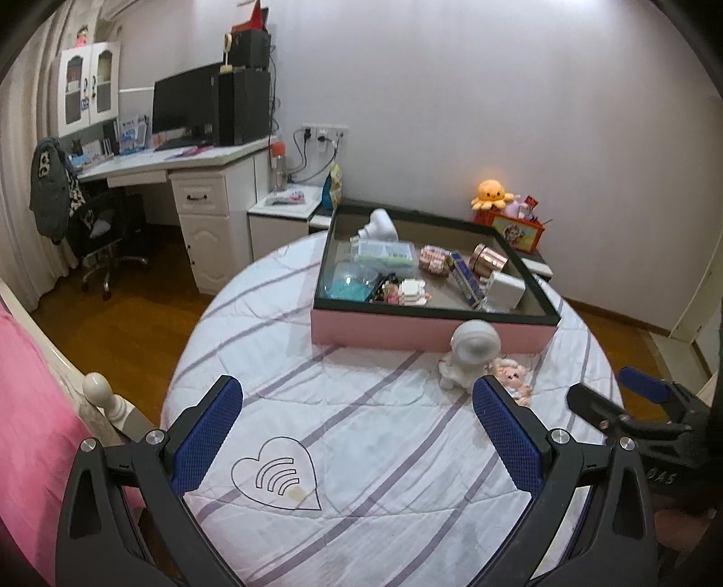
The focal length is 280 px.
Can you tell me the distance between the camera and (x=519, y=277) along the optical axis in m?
0.35

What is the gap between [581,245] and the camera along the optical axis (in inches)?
51.12

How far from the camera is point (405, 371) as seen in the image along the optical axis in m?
0.26

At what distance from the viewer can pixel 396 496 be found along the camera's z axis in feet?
0.54

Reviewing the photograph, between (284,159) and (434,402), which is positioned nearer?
(434,402)

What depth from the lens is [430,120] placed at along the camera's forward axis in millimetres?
1112

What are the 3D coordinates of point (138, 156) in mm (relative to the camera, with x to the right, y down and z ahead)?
(-1243, -810, 1082)

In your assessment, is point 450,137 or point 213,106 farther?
point 450,137

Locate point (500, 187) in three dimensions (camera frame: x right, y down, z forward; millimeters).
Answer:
(689, -520, 1113)

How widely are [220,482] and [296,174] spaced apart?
1487 millimetres

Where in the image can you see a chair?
(100,235)

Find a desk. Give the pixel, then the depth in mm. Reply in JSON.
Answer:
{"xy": [181, 163], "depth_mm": 876}

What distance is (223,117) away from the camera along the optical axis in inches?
36.28

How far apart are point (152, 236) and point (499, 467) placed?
2.40 m

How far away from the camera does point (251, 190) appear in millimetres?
1158

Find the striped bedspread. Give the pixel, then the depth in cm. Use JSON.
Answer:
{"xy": [362, 452], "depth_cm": 19.3}

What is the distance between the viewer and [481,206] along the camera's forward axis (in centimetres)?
115.7

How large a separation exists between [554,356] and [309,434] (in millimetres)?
305

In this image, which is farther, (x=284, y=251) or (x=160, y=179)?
(x=160, y=179)

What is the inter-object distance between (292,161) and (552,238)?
5.116 feet

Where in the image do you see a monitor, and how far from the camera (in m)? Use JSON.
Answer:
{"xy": [185, 104], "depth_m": 1.021}
